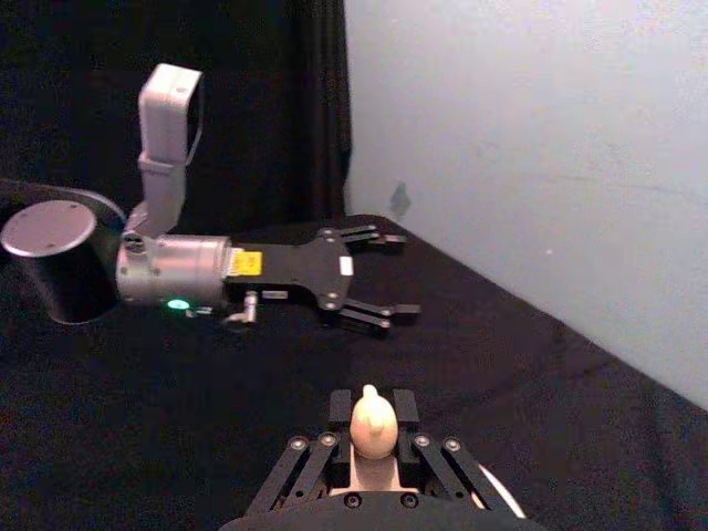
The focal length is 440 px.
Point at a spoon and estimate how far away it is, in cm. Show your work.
Pixel: (373, 420)
Edges: (351, 422), (397, 422)
Size in pixels = 397 - 351 = 46 px
Physical size ≈ 1.5 cm
Distance = focal length · physical size / size in pixels = 440 · 1.5 / 46 = 14.3 cm
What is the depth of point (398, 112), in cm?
74.6
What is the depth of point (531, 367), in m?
0.439
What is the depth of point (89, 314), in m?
0.321
